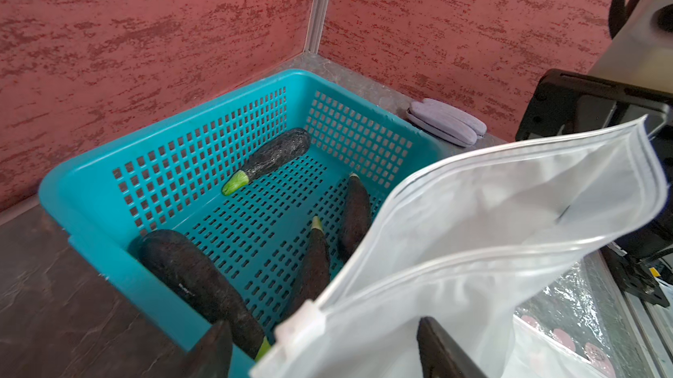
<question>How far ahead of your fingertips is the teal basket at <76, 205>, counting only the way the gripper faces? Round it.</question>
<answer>4 inches</answer>
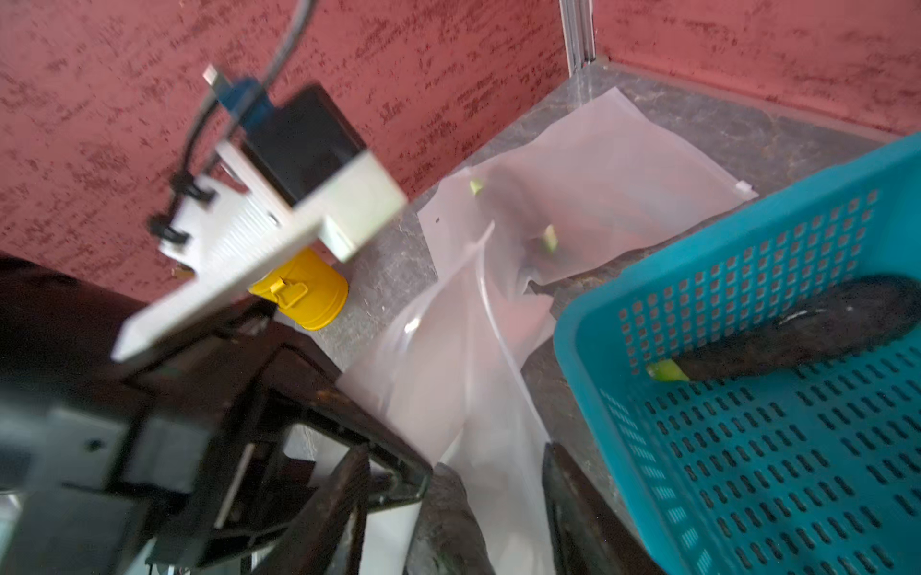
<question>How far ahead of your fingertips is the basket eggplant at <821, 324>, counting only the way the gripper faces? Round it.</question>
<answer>5 inches</answer>
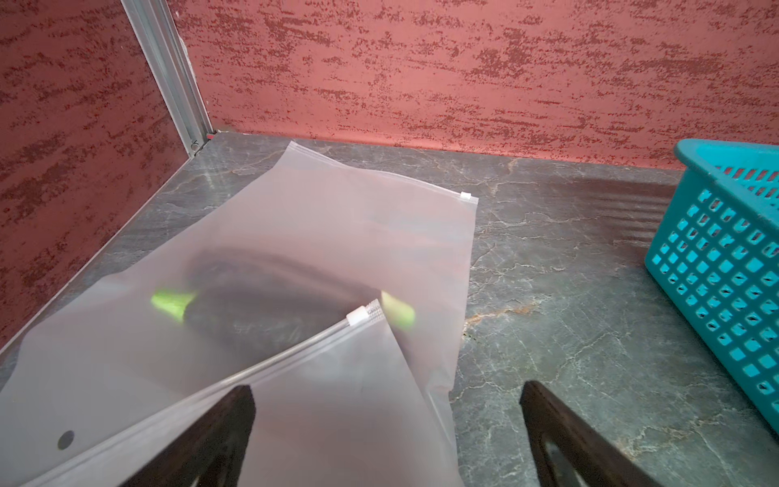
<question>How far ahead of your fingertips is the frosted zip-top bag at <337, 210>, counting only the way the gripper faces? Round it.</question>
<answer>8 inches</answer>
